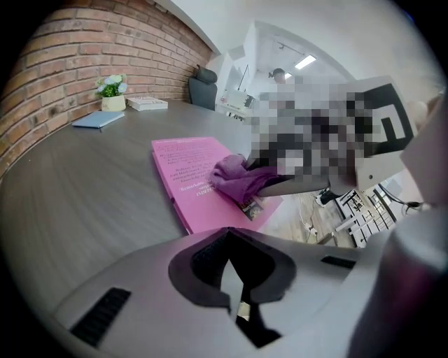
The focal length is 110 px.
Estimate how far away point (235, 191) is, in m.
0.127
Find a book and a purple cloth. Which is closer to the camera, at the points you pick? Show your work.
Book: at (185, 162), depth ≈ 17.2 cm
Purple cloth: at (229, 175), depth ≈ 14.1 cm
Depths: 14.1 < 17.2
Closer: purple cloth
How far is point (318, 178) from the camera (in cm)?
9.4
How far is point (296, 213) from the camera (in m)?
1.354
